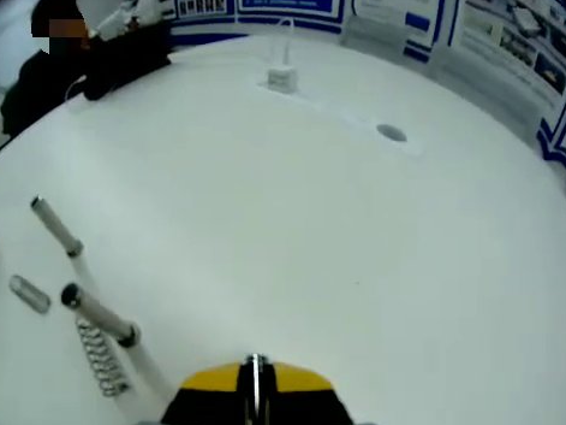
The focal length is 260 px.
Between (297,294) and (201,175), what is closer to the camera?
(297,294)

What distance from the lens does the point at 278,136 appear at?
25.5 centimetres

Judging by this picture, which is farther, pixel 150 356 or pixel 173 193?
pixel 173 193

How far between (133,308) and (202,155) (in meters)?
0.151

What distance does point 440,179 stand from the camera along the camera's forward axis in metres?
0.234

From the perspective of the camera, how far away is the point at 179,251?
15.5cm

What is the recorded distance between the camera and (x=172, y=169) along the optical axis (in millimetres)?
212

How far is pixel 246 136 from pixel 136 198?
125 mm

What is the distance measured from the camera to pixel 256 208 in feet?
0.602

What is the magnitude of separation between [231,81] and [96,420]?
45.5 cm

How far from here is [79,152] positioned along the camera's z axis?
24.4 centimetres

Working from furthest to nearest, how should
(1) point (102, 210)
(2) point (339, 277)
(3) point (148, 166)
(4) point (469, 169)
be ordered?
1. (4) point (469, 169)
2. (3) point (148, 166)
3. (1) point (102, 210)
4. (2) point (339, 277)

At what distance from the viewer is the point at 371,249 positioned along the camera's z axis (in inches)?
6.53

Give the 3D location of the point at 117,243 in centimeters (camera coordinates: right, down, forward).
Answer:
(-12.0, 2.0, 15.5)

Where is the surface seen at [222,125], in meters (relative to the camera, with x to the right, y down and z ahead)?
(-0.065, -0.099, 0.267)

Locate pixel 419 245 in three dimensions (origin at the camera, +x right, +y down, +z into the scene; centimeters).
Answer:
(10.5, 2.1, 17.2)

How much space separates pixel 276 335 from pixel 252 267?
0.145 ft

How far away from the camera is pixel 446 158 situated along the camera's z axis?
27.1cm

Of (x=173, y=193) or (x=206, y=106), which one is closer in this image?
(x=173, y=193)

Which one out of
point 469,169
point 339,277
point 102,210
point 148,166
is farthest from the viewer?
point 469,169

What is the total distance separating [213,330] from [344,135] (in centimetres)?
23.4

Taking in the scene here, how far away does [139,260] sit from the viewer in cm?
14.7

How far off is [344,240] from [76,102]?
629mm
